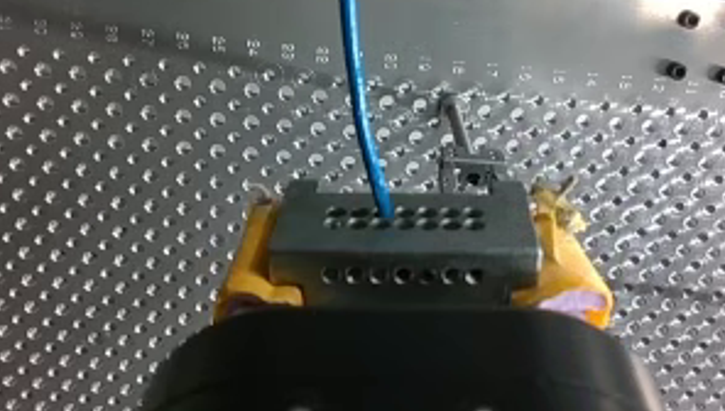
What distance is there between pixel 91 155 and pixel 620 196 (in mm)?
328

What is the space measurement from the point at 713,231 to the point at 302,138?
0.268m

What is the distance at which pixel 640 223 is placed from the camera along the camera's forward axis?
1.514 ft

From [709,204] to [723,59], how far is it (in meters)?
0.092

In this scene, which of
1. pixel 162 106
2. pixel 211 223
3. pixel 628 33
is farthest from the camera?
pixel 211 223

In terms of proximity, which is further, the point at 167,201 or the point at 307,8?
the point at 167,201

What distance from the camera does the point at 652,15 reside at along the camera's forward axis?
0.408m

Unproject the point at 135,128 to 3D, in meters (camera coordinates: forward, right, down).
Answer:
(0.451, -0.136, -0.047)

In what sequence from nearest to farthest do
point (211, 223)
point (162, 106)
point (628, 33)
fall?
point (628, 33) < point (162, 106) < point (211, 223)

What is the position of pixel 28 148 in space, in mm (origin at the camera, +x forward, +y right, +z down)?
(455, -201, -35)

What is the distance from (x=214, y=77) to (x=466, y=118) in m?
0.152

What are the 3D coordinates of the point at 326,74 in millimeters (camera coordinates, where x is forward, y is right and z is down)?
(436, -21, -78)

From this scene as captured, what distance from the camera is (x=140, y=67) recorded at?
43.4 cm

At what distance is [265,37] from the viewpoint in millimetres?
424

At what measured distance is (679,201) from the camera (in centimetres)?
45.3

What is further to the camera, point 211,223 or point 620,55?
point 211,223

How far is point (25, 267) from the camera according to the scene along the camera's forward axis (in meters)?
0.466

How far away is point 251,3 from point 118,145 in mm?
122

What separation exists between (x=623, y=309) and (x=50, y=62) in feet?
1.306

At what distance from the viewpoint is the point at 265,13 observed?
41.8 centimetres

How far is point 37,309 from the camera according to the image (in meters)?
0.471

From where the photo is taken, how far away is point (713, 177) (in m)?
0.446

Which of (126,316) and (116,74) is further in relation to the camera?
(126,316)
